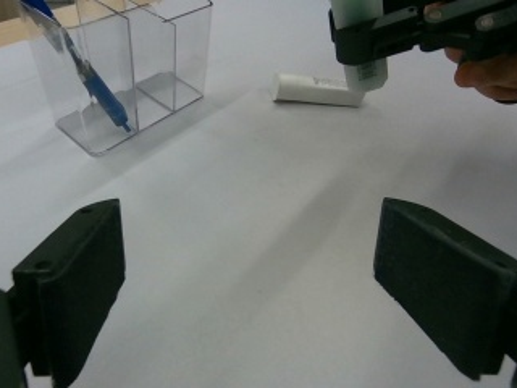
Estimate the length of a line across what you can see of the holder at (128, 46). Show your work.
Physical size ≈ 13.2 cm
Opposite edges: (42, 78), (204, 78)
Size in pixels = 204 − 42 = 162 px
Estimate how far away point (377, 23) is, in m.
0.181
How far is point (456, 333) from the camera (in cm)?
7.5
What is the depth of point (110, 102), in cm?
25.1
